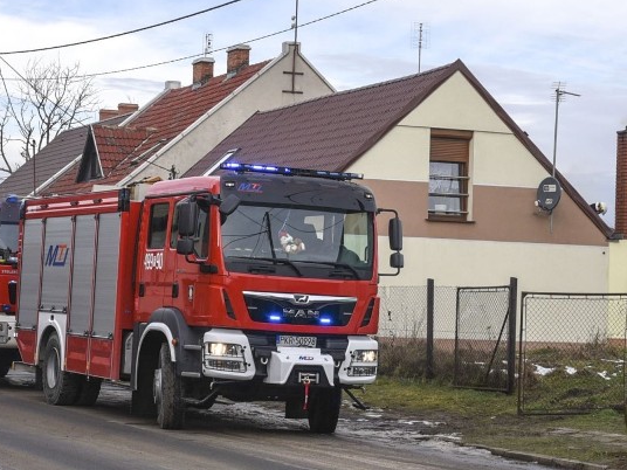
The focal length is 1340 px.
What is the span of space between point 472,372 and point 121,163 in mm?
22452

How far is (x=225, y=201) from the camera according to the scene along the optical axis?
16.2 m

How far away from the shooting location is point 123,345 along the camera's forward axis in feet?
60.1

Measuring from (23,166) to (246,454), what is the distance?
143 ft

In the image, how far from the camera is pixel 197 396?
17055 millimetres

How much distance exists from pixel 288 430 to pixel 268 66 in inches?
1033

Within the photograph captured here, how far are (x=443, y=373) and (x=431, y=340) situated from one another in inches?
24.2

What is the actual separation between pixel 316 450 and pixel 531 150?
18.9m

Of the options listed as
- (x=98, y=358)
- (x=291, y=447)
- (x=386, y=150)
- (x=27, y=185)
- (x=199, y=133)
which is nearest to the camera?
(x=291, y=447)

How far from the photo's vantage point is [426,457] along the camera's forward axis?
15245 mm

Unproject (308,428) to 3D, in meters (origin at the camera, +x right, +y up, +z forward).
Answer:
(-0.07, -2.67, 18.55)

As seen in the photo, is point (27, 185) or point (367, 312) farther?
point (27, 185)

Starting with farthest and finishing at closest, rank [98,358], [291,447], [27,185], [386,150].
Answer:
[27,185] → [386,150] → [98,358] → [291,447]

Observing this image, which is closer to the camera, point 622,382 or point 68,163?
point 622,382

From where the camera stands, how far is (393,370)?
2478 cm

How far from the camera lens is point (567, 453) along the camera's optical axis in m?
15.5

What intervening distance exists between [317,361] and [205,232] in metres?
2.10

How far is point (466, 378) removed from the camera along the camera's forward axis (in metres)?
22.4

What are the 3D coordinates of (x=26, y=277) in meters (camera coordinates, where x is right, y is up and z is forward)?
(-4.71, -0.70, 21.92)

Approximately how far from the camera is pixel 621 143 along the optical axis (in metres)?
33.7

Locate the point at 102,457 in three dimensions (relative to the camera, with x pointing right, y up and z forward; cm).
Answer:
(-217, -229, 1380)

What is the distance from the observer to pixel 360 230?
17221 millimetres

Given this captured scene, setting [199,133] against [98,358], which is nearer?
[98,358]
